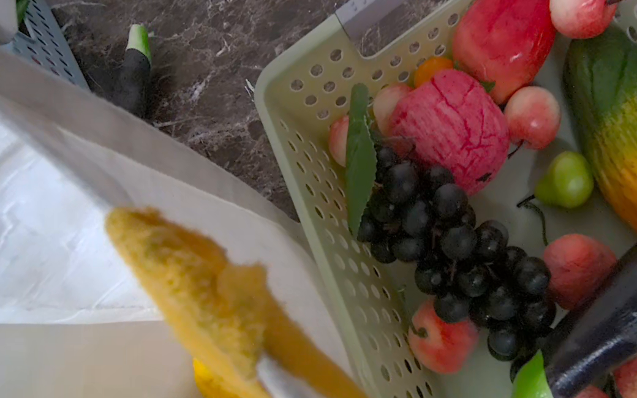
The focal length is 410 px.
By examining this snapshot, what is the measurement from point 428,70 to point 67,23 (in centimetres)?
44.2

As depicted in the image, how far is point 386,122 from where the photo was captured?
26.2cm

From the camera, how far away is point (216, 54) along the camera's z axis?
42.0 centimetres

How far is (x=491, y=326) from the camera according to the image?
0.639ft

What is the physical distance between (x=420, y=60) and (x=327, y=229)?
5.03 inches

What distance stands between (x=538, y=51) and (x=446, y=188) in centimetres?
10.2

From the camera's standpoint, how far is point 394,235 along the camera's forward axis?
0.23m

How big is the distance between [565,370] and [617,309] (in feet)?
0.11

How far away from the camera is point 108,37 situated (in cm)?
50.3

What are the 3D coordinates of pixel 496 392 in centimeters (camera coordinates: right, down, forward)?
(10.6, 10.9, 22.1)

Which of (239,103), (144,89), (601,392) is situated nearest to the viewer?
(601,392)

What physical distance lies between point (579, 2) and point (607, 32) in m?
0.03

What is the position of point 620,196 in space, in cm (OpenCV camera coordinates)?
(16.4, -0.2, 19.4)

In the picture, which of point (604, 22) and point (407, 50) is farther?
point (407, 50)

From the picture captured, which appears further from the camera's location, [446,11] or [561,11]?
[446,11]

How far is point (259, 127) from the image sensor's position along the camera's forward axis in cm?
37.3

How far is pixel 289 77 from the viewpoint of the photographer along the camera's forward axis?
0.26 metres

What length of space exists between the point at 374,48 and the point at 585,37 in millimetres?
134

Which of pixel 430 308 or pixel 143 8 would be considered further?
pixel 143 8

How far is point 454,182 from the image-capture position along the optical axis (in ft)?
0.72

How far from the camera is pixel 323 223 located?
0.23 meters

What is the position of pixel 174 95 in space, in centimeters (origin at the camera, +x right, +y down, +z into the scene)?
(-12.4, -8.7, 43.1)

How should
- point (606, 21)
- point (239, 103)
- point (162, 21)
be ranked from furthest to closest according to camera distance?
point (162, 21) → point (239, 103) → point (606, 21)
